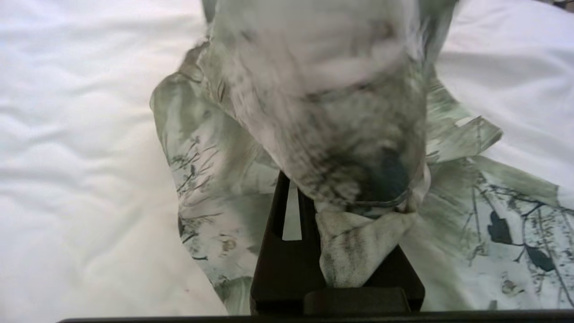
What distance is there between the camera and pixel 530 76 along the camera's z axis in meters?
0.29

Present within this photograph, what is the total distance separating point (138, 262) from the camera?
23.1 cm

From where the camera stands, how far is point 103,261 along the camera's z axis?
0.763 feet

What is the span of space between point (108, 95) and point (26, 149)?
0.09 metres

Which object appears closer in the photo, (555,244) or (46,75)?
(555,244)

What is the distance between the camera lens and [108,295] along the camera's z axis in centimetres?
22.2

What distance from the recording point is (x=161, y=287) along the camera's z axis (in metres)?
0.22

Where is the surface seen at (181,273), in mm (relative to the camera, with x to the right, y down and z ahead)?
(-83, 84, 226)

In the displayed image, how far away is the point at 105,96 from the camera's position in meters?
0.29

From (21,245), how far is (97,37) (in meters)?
0.22

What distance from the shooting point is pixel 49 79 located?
11.77 inches

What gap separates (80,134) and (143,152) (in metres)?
0.07

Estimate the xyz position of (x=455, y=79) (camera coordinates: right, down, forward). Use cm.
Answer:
(17.4, -9.0, 30.4)

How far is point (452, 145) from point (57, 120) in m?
0.34

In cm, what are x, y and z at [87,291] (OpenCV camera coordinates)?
(-15.6, 9.7, 22.3)

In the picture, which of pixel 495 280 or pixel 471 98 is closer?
pixel 495 280

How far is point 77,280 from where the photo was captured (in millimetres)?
227

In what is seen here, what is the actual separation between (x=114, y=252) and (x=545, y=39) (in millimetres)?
471

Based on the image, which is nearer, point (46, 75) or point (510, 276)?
point (510, 276)

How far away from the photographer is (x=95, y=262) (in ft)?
0.76

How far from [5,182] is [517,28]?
1.768 ft
